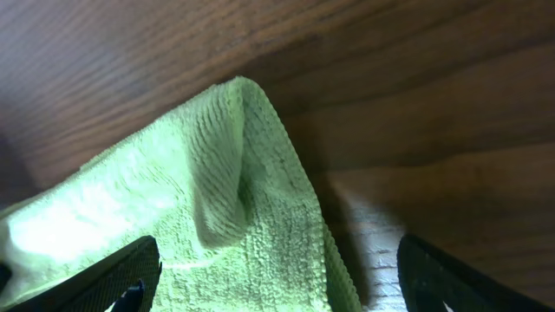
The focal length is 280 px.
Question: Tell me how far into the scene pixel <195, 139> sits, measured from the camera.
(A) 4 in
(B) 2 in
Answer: (A)

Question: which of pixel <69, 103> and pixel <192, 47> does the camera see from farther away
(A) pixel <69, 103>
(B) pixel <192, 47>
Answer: (A)

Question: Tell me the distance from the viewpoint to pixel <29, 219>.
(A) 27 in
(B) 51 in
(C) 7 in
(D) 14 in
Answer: (C)

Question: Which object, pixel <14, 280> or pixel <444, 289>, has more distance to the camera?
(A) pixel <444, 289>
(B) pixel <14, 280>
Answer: (B)

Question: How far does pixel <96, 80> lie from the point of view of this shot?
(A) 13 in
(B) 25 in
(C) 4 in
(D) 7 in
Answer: (D)

